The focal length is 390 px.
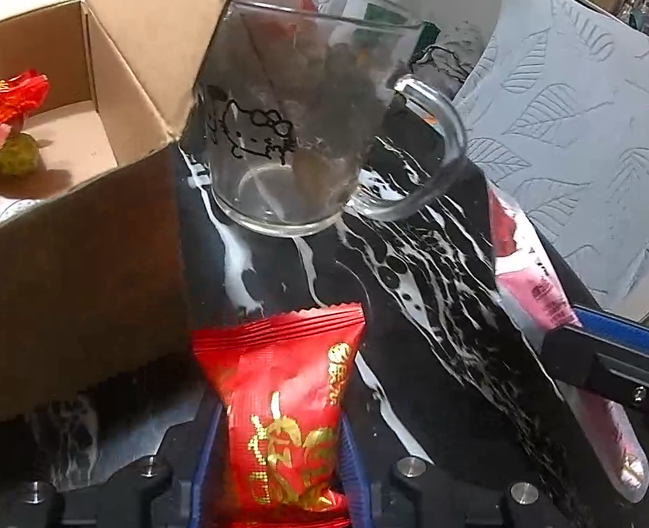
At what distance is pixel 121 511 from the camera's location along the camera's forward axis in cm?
5.5

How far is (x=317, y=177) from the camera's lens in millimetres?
157

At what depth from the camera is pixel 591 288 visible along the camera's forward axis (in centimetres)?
44.5

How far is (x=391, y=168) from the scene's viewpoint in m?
0.248

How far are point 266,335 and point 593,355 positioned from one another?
0.106 meters

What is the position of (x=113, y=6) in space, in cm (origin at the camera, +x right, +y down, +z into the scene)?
(-8.7, -11.6, 12.3)

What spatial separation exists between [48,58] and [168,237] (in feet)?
0.764

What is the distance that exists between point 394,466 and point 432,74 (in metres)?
1.979

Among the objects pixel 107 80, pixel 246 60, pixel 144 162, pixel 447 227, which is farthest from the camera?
pixel 447 227

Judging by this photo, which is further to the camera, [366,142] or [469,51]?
[469,51]

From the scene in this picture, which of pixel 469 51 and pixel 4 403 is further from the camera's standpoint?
pixel 469 51

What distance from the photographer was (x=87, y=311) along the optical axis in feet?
0.295

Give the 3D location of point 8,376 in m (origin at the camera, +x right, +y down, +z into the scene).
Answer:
(-0.093, 0.032, 0.083)

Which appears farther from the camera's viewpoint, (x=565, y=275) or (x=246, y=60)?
(x=565, y=275)

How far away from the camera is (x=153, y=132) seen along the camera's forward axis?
9.0cm

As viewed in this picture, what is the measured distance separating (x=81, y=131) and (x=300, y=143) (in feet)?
0.579

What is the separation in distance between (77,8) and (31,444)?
0.882 ft

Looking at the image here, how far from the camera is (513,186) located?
1.679 ft

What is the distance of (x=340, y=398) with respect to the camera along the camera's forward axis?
0.098 m

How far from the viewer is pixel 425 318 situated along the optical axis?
0.174m

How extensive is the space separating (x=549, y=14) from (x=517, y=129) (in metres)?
0.208

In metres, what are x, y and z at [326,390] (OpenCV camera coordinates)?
(0.001, 0.033, 0.097)

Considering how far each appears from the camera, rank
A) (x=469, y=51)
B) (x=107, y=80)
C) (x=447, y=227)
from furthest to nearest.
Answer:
(x=469, y=51), (x=447, y=227), (x=107, y=80)
